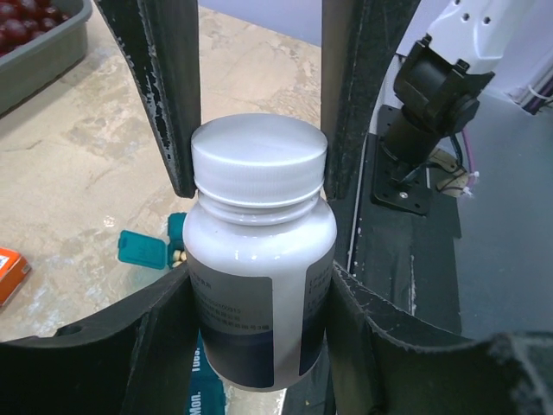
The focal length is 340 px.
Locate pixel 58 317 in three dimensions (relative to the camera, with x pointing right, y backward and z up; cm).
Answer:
(-17.2, -25.7, -8.3)

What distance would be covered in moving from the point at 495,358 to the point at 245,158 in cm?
6.5

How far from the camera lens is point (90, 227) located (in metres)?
0.306

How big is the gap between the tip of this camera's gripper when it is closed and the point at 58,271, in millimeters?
221

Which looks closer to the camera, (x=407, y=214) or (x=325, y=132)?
(x=325, y=132)

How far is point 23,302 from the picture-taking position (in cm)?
25.8

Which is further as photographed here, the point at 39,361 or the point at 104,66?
the point at 104,66

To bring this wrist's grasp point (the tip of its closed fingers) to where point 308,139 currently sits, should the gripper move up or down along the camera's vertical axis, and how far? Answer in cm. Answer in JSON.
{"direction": "up", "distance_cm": 4.4}

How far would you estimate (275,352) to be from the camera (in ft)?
0.364

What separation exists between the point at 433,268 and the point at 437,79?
19.3 centimetres

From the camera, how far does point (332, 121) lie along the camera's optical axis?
3.49 inches

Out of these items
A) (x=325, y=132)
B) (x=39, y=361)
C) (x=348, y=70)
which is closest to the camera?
(x=39, y=361)

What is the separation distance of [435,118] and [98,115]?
1.233ft

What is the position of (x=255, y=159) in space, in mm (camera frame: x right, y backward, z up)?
(-7, -84, 13)

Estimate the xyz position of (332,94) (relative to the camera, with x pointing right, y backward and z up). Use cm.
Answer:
(1.3, -8.7, 3.0)

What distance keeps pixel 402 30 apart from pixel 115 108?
0.410m

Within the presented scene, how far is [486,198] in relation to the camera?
0.441 meters

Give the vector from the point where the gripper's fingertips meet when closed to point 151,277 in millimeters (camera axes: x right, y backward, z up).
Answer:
(-105, -143, -34)

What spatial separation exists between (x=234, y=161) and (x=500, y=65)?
721 millimetres

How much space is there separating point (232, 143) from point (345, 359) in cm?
6.8

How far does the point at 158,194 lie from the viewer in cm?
34.4

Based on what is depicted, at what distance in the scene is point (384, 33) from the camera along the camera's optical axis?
7.0 centimetres

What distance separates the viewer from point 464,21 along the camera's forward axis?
30.3cm

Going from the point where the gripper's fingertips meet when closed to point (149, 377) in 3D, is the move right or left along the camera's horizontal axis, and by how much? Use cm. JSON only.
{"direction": "left", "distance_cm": 2.5}

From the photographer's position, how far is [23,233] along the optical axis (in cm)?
28.9

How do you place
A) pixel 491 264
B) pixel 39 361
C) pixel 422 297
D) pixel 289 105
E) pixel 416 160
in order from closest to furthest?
pixel 39 361
pixel 422 297
pixel 491 264
pixel 416 160
pixel 289 105

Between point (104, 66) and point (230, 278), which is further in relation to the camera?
point (104, 66)
